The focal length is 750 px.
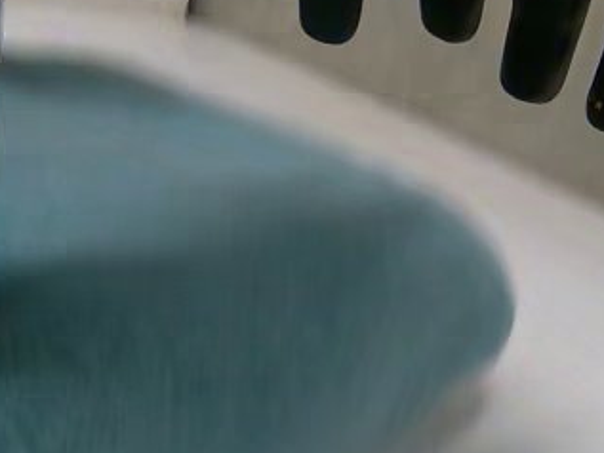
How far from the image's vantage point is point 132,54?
69.0 cm

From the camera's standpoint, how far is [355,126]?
653 millimetres

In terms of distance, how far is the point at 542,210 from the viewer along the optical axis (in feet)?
1.838

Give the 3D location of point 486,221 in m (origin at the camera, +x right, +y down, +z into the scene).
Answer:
(0.125, -0.003, 0.511)

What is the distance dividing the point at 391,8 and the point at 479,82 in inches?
4.64

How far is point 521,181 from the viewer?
2.010 feet

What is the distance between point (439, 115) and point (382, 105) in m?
0.061

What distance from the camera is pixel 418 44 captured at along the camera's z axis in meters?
0.700

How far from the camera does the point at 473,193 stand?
0.563 m

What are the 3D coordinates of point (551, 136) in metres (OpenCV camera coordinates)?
(0.204, -0.073, 0.623)

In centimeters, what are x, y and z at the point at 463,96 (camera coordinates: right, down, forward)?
(14.2, -11.3, 67.3)

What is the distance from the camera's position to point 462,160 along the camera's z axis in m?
0.630

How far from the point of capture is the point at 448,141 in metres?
0.671

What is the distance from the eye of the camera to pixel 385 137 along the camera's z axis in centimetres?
64.2
